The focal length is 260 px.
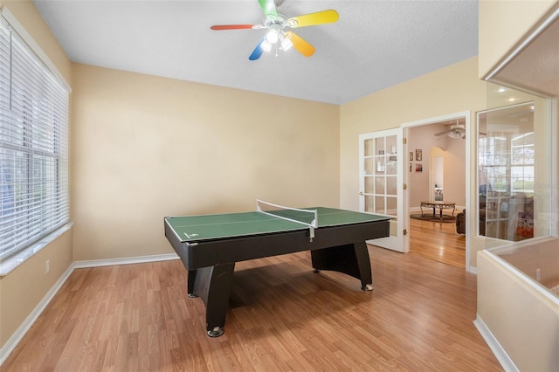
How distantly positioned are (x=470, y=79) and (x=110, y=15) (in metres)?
4.02

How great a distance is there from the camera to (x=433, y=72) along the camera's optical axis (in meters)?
3.68

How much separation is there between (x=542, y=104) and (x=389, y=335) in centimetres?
223

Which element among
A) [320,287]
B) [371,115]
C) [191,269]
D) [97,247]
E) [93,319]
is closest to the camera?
[191,269]

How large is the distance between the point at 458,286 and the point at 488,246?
90cm

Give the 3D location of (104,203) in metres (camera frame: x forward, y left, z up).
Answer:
(3.52, 2.33, -0.24)

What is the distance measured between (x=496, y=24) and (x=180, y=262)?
4.14m

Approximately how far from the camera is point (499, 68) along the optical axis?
1.87 m

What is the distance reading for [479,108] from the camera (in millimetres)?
3217

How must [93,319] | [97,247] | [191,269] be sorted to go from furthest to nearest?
[97,247]
[93,319]
[191,269]

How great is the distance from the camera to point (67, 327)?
2.09 metres

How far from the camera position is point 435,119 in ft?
12.1

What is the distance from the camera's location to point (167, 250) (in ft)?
12.7

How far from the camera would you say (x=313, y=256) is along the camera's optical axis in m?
3.29

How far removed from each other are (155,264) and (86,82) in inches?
101

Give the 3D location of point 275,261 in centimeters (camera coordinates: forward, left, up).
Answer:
(376, 6, -108)

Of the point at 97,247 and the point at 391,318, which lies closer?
the point at 391,318

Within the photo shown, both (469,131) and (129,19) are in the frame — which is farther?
(469,131)

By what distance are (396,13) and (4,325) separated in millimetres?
3863

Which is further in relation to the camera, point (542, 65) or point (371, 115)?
point (371, 115)

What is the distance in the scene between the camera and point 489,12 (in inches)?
73.6

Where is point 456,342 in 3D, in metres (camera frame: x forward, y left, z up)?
(1.88, -1.26, -1.12)

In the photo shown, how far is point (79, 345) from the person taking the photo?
1.87 meters
